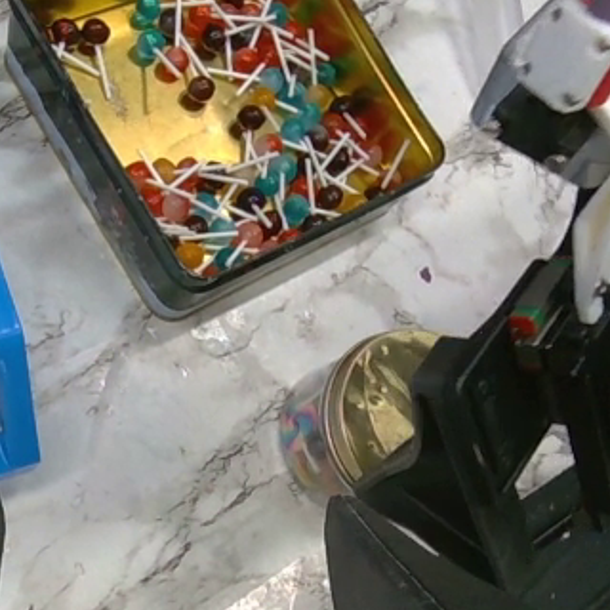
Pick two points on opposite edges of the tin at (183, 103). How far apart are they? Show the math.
Physical size ~ 17.7 cm
Endpoints: (67, 173), (353, 1)
Size in pixels = sqrt((353 - 67)**2 + (173 - 1)**2) = 334 px
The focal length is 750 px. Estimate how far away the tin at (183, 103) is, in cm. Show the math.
Depth = focal length * physical size / size in pixels = 750 * 17.7 / 334 = 39.7 cm
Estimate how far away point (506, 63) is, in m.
0.191
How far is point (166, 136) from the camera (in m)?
0.399
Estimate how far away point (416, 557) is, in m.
0.107
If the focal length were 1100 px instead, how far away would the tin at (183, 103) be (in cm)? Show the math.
Depth = focal length * physical size / size in pixels = 1100 * 17.7 / 334 = 58.3 cm
